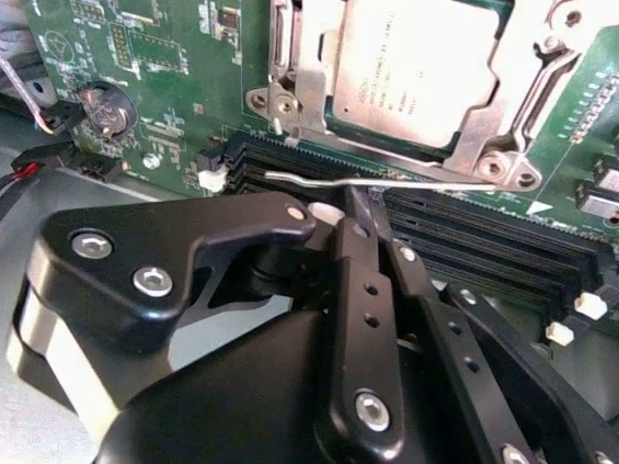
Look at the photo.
Judge whether the point at (x=366, y=316) lies more than 0.2 m away from the camera. no
Find the distance between the point at (x=356, y=85) and the camera. Answer in m. Use a full sentence. Judging by eye, the point at (x=356, y=85) is 0.127 m from the camera.
Tell me the distance from the viewpoint to the point at (x=105, y=193). Answer in m. Use a full sentence. Relative to the camera, the point at (x=105, y=193) sits at a depth of 0.206 m.
I want the one farther from the camera, the point at (x=339, y=376) or the point at (x=466, y=324). Use a full sentence. When the point at (x=339, y=376) and the point at (x=466, y=324) are compared by camera distance, the farther is the point at (x=466, y=324).
The point at (x=530, y=339): less than 0.42 m from camera? yes
From where this photo was taken, how far away is the point at (x=124, y=210)? Answer in m. Tell me briefly. The scene depth at the point at (x=124, y=210) is 0.085 m.
